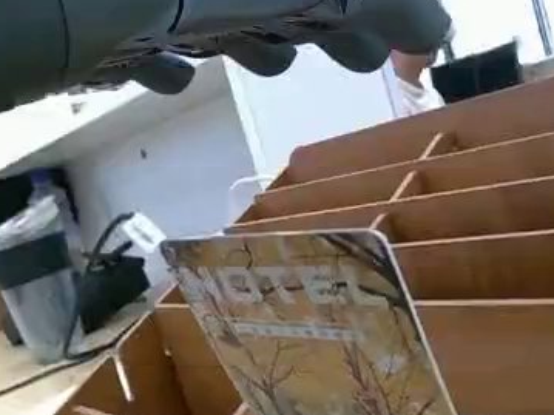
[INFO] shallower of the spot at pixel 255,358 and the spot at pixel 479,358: The spot at pixel 255,358
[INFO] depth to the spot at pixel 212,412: 279 mm
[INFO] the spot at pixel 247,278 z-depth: 126 mm
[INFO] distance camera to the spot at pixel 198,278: 134 mm
